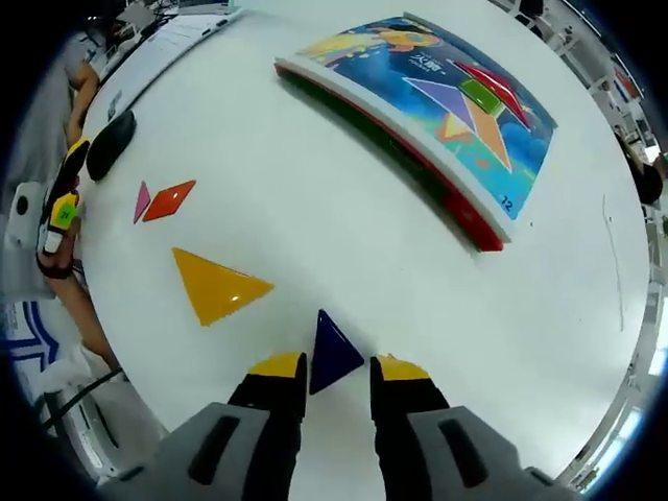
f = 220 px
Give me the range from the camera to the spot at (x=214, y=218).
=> About 5.1 inches
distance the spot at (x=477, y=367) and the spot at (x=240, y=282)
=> About 6.9 inches
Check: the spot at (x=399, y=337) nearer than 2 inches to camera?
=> No
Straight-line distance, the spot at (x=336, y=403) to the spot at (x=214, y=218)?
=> About 5.8 inches
